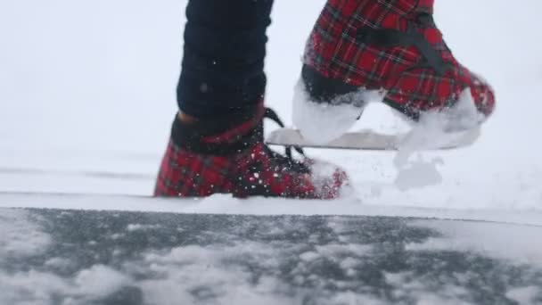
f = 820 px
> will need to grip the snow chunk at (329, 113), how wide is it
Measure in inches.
3.6 inches
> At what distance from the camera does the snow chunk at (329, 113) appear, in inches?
42.7 inches
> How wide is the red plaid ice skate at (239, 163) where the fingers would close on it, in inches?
3.9 inches
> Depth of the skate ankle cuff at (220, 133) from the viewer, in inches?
38.6 inches
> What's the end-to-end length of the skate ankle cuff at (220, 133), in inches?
4.4 inches
